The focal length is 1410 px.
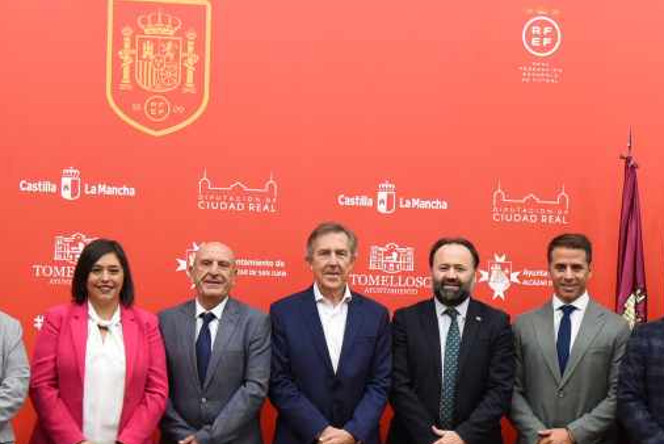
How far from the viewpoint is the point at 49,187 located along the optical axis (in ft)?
18.8

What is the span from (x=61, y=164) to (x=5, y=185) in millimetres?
230

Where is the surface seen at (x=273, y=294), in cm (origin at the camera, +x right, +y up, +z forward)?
(-24, -30, 578)

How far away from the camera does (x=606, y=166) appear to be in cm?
593

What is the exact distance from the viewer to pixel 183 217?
19.0ft

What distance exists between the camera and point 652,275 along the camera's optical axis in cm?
586

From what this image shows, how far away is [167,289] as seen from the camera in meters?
5.75

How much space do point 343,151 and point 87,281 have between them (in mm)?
1306

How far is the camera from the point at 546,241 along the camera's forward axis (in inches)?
232

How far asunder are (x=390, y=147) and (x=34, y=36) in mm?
1493

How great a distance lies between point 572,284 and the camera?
5.33 meters

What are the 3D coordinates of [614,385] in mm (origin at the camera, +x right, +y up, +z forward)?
(1063, -612, 5248)

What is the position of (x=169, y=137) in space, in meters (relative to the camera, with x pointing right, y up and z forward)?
(-0.65, 0.34, 5.81)

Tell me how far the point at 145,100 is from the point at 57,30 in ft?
1.45

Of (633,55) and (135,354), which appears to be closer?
(135,354)

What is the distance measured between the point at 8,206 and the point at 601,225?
2.42 m

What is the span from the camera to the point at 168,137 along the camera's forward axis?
19.0 feet

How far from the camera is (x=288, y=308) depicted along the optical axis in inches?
211

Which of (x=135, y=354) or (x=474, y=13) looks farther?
(x=474, y=13)

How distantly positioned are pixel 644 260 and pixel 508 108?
854 millimetres
